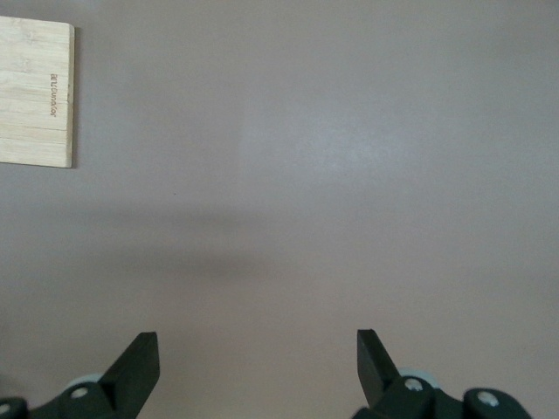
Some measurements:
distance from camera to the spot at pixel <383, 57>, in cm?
About 58.4 cm
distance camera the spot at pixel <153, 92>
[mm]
About 586 mm
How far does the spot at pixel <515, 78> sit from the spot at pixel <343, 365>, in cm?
About 60.9 cm
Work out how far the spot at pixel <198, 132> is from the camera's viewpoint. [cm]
About 59.5 cm
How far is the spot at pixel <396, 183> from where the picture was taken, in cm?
About 60.9 cm
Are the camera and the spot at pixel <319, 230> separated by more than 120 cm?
Nope
